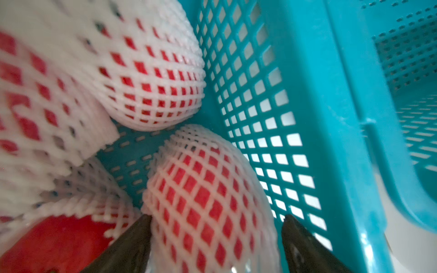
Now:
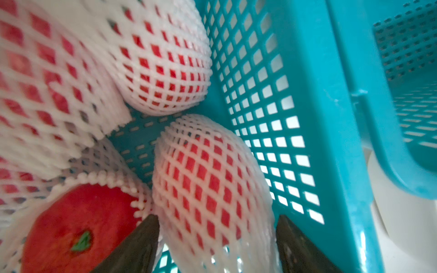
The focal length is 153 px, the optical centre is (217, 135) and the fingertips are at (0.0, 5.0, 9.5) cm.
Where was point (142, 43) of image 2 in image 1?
[123, 60]
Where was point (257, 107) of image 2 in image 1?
[255, 121]
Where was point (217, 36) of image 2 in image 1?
[210, 46]
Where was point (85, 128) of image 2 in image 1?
[60, 155]
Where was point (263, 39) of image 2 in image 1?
[260, 51]
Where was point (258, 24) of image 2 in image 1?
[254, 35]
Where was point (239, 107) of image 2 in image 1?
[236, 119]
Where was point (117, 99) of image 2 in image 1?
[101, 117]
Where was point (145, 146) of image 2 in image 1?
[136, 162]
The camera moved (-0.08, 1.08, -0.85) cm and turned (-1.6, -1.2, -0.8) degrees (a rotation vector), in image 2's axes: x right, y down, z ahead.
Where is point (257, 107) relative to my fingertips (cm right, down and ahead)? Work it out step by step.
In image 1: (255, 121)
Lens distortion: small, but non-square pixels can throw off triangulation
Depth by eye ≈ 11.4 cm
Right of the camera = (x - centre x) · depth / focal length = (257 - 217) · 11.4 / 153 = 3.0 cm
Down from the camera = (y - centre y) · depth / focal length = (107 - 135) · 11.4 / 153 = -2.1 cm
Offset = (right, down, depth) - fingertips = (3.0, -2.1, 11.4) - (0.0, 5.0, 9.5) = (3.0, -7.1, 1.9) cm
Would the fingertips close on that exact spot? no
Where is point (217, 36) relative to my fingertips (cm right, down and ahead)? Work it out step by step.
In image 1: (210, 46)
Lens distortion: small
With the camera's turn undone = (210, 46) rotated by (1.6, 1.2, 0.8) degrees = (214, 40)
Disparity in y = 40 - 36 = 4 px, too small to triangulate
Depth by eye ≈ 13.3 cm
Right of the camera ≈ 0.0 cm
Down from the camera ≈ -8.1 cm
Offset = (right, down, depth) - fingertips = (0.0, -8.1, 13.3) - (0.0, 5.0, 9.5) = (0.0, -13.1, 3.8) cm
Would the fingertips close on that exact spot? no
